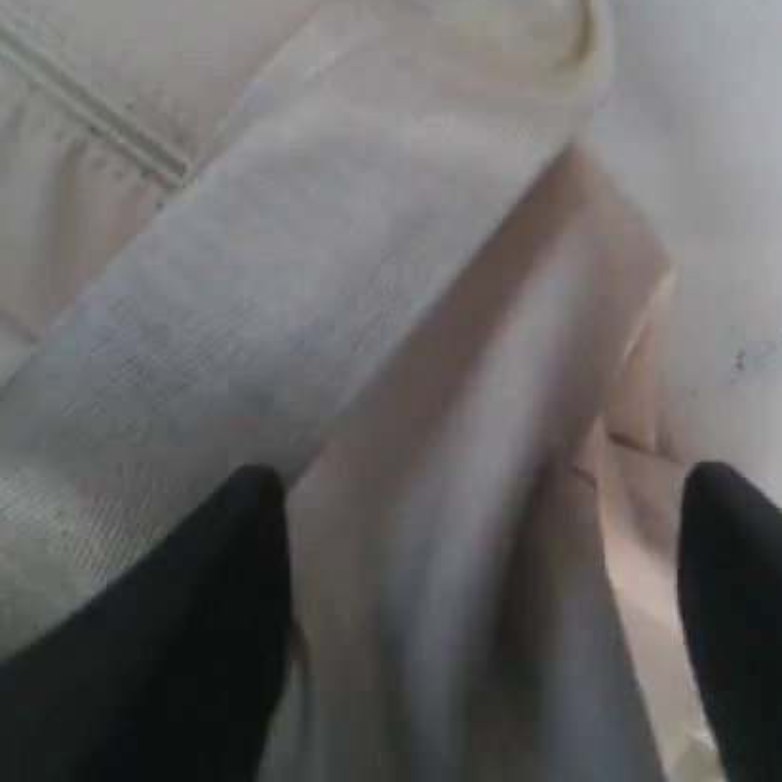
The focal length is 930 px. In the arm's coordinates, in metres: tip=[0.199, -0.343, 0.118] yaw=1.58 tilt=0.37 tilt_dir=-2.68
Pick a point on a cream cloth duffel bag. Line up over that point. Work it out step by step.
Cream cloth duffel bag: at (392, 295)
Spot straight below the gripper: (481, 532)
Gap right in the image: about -0.012 m
Gap up in the image: about 0.030 m
Image right, in the arm's axes = (cos(yaw), sin(yaw)) = (cos(1.58), sin(1.58)) = (-0.009, 1.000)
Image up, in the arm's axes = (-sin(yaw), cos(yaw)) = (-1.000, -0.009)
Move = gap right * image right + gap up * image up = -0.012 * (-0.009, 1.000) + 0.030 * (-1.000, -0.009) = (-0.030, -0.012) m
Target = tip + move = (0.199, -0.343) + (-0.030, -0.012) = (0.169, -0.355) m
Length of the move = sqrt((-0.030)^2 + (-0.012)^2) = 0.032 m
Lined up to begin with (within 0.02 m)? 0.032 >= 0.02, so no
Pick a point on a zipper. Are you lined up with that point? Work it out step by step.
Zipper: at (139, 130)
Spot straight below the gripper: (481, 532)
Gap right in the image: about -0.064 m
Gap up in the image: about 0.057 m
Image right, in the arm's axes = (cos(yaw), sin(yaw)) = (cos(1.58), sin(1.58)) = (-0.009, 1.000)
Image up, in the arm's axes = (-sin(yaw), cos(yaw)) = (-1.000, -0.009)
Move = gap right * image right + gap up * image up = -0.064 * (-0.009, 1.000) + 0.057 * (-1.000, -0.009) = (-0.056, -0.065) m
Target = tip + move = (0.199, -0.343) + (-0.056, -0.065) = (0.143, -0.408) m
Length of the move = sqrt((-0.056)^2 + (-0.065)^2) = 0.086 m
Lined up (within 0.02 m)? 0.086 >= 0.02, so no
